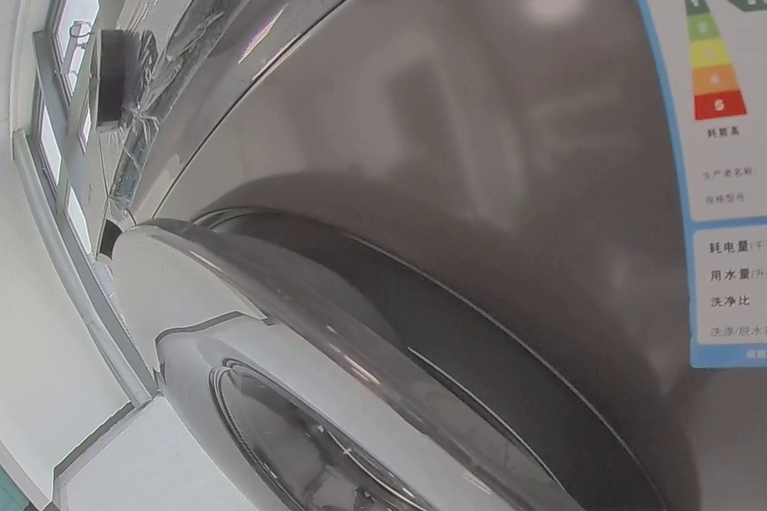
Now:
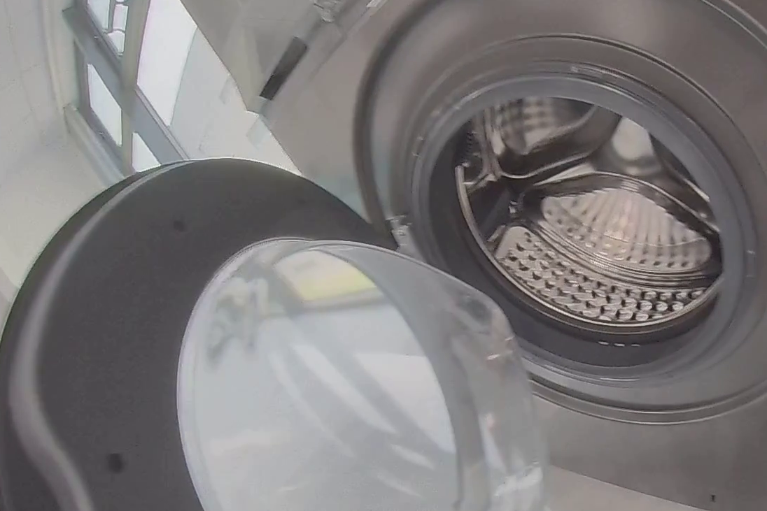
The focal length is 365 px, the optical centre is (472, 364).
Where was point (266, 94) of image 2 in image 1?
[105, 253]
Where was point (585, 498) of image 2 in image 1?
out of view
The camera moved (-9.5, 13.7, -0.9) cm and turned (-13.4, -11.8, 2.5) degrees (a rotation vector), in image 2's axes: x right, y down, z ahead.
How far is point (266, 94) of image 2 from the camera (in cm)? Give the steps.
Same point in image 1: (105, 253)
Lens distortion: too large to triangulate
Estimated depth ≈ 31.5 cm
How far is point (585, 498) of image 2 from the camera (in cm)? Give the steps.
Same point in image 1: out of view, so can't triangulate
Estimated depth ≈ 62.4 cm
